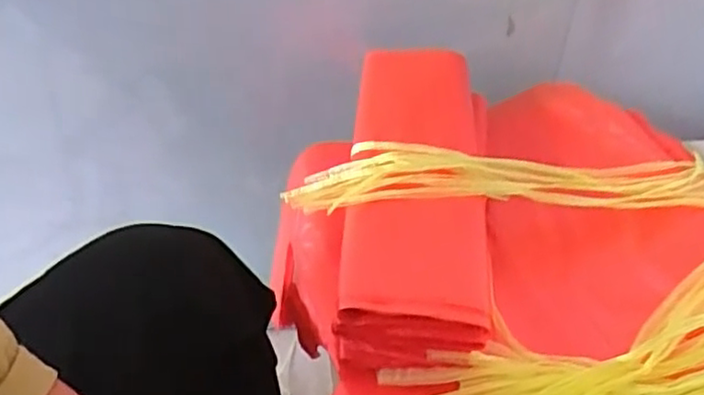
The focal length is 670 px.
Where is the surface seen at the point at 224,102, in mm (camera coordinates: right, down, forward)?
(-208, -156, 1091)

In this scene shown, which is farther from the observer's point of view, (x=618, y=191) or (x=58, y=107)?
(x=58, y=107)

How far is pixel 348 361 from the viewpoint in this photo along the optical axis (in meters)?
0.523

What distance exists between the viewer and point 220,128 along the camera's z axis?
114.6cm

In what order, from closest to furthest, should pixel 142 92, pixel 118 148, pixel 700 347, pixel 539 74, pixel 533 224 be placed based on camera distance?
pixel 700 347
pixel 533 224
pixel 539 74
pixel 142 92
pixel 118 148

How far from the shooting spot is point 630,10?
81.4 centimetres

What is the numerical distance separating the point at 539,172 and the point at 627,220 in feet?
0.332

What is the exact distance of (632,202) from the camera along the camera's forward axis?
64.8 centimetres

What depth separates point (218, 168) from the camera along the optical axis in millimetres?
1240

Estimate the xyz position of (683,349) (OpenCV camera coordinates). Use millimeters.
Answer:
(262, 120, 528)

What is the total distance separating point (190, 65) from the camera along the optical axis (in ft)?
3.374

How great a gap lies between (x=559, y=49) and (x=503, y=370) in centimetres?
47.1

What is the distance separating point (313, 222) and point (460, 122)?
231mm

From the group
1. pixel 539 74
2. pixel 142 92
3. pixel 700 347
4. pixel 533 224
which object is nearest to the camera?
pixel 700 347

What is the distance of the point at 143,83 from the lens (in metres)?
1.070

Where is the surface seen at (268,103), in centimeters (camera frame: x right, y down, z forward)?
(-13.5, -15.3, 108.0)

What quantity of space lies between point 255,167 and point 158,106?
20.5 cm

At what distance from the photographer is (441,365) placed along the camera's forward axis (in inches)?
20.01

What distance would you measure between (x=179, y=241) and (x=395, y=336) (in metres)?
0.205

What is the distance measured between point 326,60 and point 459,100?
0.896 feet

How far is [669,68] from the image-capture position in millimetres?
874

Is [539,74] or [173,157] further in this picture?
[173,157]

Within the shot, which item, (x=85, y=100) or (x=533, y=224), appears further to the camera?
(x=85, y=100)
